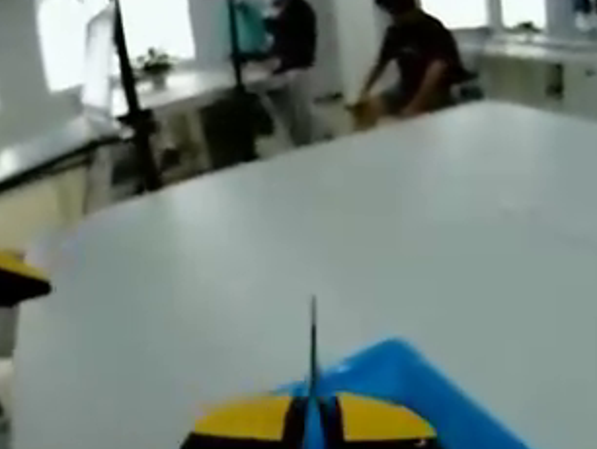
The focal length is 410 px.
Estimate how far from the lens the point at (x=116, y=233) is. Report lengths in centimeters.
58.3

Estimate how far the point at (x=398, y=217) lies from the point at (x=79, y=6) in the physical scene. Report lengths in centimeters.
413.1

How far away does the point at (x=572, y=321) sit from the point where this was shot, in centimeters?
29.5

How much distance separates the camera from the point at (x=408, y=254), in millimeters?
437

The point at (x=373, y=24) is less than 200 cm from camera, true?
nope

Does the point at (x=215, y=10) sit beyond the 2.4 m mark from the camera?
yep

